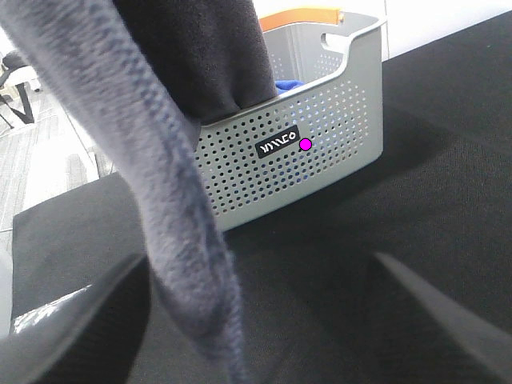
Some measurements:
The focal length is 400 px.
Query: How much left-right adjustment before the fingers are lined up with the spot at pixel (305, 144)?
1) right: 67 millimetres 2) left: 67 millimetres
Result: 1
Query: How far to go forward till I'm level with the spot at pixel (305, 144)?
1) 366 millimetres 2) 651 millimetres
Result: 1
